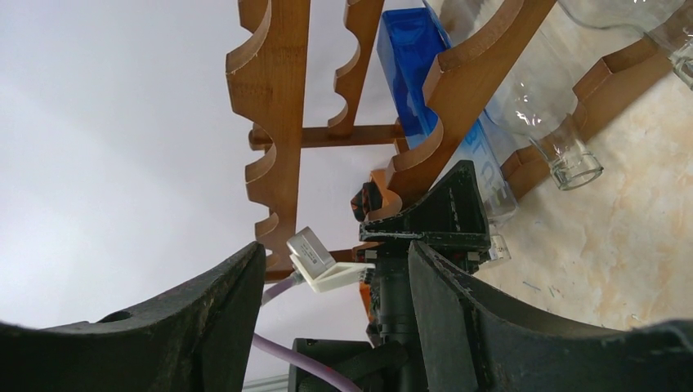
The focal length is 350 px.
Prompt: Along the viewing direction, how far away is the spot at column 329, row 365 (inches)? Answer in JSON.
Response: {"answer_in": 9.5}

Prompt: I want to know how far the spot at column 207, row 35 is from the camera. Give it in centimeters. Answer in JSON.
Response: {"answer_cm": 51.8}

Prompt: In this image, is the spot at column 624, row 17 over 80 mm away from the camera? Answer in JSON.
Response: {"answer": true}

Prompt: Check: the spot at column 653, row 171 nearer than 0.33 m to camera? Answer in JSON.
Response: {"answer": true}

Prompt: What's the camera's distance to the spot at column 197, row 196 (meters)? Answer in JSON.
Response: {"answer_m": 0.658}

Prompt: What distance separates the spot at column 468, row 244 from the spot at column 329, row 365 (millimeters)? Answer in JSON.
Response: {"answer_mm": 131}

